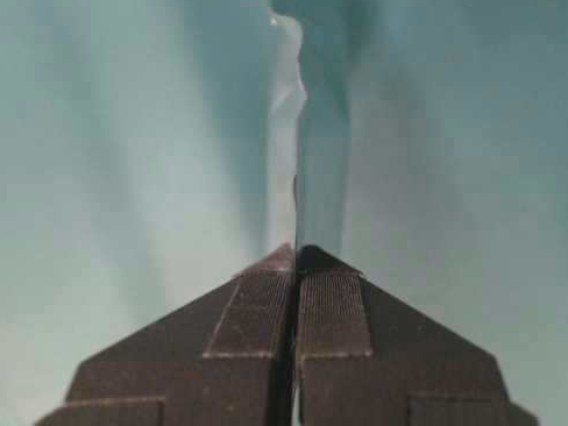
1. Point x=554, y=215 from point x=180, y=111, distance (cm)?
16.9 centimetres
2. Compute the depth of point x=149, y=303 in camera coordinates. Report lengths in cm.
37.0 centimetres
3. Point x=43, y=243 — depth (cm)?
36.1 centimetres
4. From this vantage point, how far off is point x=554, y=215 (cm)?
33.1 centimetres
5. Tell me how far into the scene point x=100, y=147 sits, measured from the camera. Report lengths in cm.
33.6 centimetres
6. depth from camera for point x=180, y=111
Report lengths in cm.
32.6 centimetres
